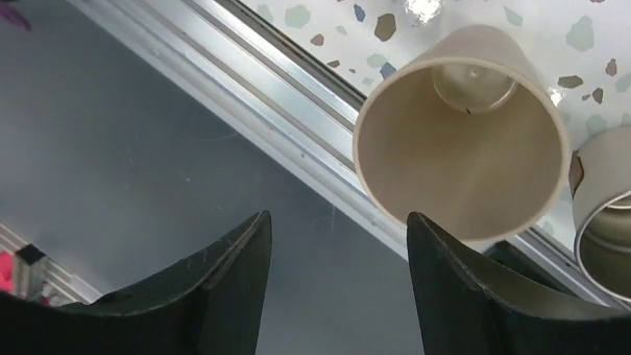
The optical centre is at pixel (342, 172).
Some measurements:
Prompt: vector from the fingertips to the tan cup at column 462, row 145, camera axes (x right, y down, z forward), in millimeters?
Response: [74, -34, 99]

